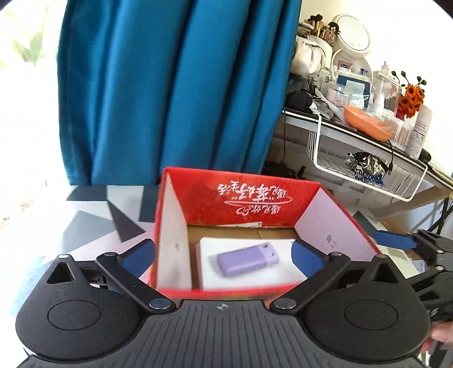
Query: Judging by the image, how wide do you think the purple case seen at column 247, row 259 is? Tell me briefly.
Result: Close to 0.039 m.
